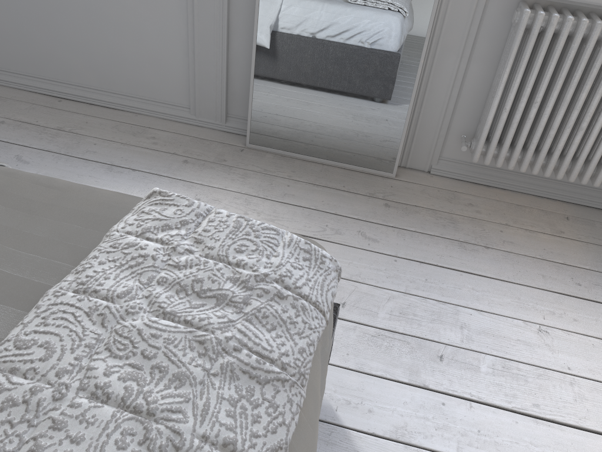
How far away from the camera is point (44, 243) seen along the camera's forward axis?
88 centimetres

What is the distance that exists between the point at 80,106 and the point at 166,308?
80.7 inches

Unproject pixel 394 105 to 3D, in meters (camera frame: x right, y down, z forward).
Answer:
(0.37, -0.47, 2.08)

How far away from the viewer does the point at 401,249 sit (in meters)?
1.84

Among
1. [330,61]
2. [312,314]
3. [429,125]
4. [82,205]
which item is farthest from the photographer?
[429,125]

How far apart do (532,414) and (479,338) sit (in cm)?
26

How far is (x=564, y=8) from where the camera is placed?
1.83m

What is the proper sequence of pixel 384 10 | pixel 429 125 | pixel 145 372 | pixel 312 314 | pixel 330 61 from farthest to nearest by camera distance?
pixel 429 125
pixel 330 61
pixel 384 10
pixel 312 314
pixel 145 372

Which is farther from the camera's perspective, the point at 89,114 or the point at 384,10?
the point at 89,114

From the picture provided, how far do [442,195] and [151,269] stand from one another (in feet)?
5.28

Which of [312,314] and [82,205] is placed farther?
[82,205]

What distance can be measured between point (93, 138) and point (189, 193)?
0.58m

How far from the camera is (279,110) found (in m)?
2.20

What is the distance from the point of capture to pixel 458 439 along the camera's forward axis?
50.3 inches

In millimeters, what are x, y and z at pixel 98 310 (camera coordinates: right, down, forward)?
(-273, 116, 704)

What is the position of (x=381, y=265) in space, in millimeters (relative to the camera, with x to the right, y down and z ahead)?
(271, 140, 1764)

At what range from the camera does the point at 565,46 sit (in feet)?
6.12

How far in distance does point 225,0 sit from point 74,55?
820mm

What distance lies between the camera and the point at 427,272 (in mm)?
1759

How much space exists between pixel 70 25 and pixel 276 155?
1089 millimetres

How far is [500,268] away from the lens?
1816 millimetres

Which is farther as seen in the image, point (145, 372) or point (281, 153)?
point (281, 153)

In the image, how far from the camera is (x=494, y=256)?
6.12ft
